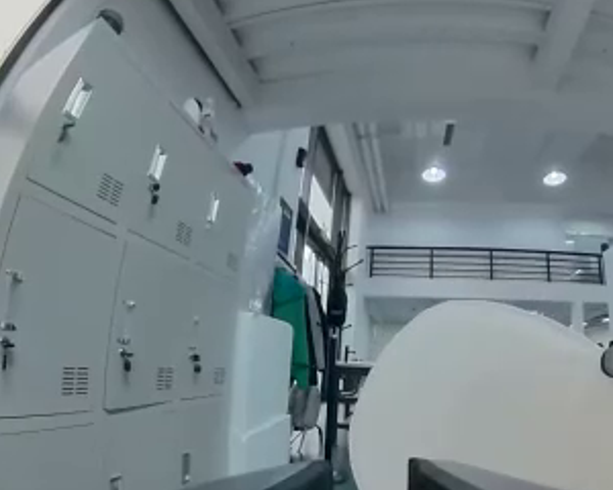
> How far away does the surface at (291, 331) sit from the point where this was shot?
The depth is 168.4 cm.
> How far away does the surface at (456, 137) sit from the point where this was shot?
The depth is 519.7 cm.
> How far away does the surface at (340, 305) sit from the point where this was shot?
The depth is 210.5 cm.
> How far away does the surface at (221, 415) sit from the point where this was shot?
The depth is 110.3 cm.
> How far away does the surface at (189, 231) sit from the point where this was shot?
The depth is 104.8 cm.
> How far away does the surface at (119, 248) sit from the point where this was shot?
The depth is 77.9 cm.
